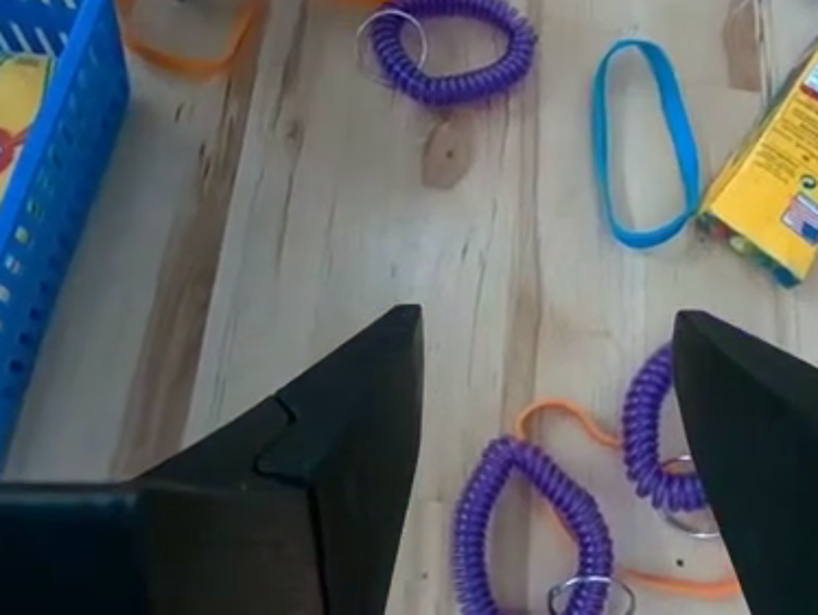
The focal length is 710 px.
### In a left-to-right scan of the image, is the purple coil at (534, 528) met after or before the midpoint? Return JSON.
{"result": "after"}

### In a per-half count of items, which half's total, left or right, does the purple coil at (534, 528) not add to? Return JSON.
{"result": "left"}

